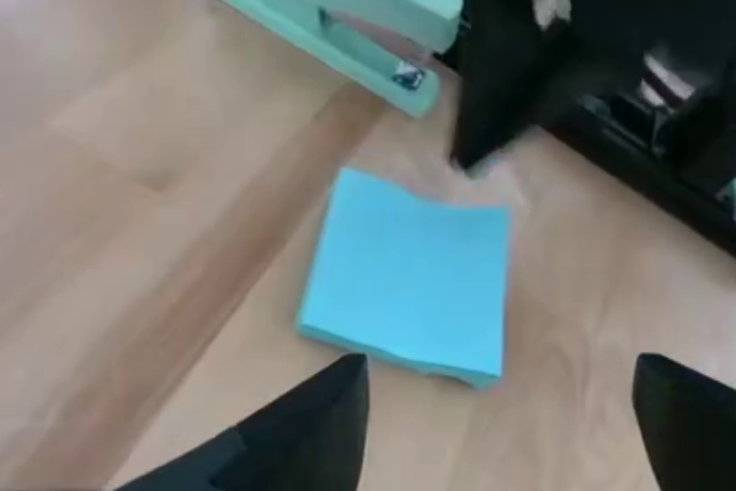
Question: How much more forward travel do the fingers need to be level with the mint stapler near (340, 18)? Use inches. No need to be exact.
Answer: About 8 inches.

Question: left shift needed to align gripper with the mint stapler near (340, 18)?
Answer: Yes.

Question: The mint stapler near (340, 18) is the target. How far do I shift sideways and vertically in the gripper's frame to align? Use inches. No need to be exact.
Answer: Left by 2 inches, up by 3 inches.

